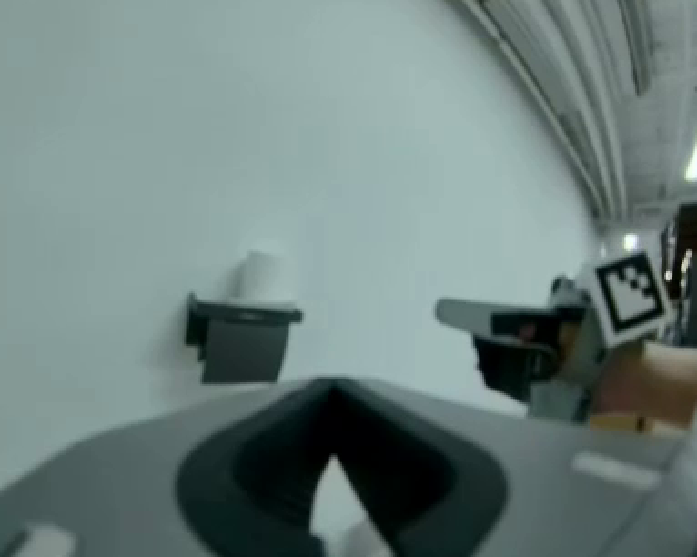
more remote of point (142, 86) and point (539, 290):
Point (539, 290).
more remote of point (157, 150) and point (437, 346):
Point (437, 346).
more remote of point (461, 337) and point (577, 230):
Point (577, 230).
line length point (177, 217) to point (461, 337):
0.935 m.
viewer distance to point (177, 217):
0.406 m.
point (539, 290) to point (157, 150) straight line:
1.882 m.
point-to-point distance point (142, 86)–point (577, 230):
3.290 m.
